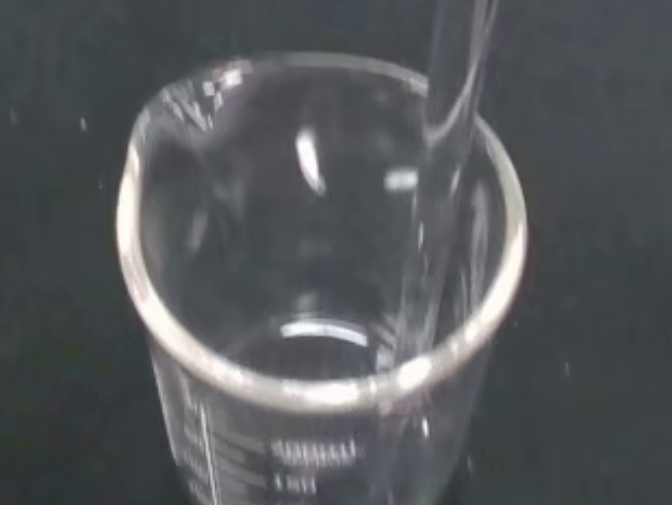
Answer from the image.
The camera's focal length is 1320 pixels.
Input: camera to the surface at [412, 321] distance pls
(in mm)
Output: 289 millimetres
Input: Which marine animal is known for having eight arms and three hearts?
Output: The octopus
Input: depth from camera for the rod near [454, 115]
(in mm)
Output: 236 millimetres
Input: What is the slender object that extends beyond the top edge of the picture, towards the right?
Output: A clear, glass-like rod
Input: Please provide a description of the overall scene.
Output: A transparent vessel with a pouring lip and pale printed markings stands against a dark background. A slender, clear object leans inside it, and bright reflections appear along the rim and the inner surfaces.
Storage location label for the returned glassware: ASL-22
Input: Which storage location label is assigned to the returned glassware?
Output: The returned glassware is assigned the storage location label ASL-22.
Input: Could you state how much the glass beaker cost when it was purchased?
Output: The purchase price of the beaker cannot be determined from the photo.
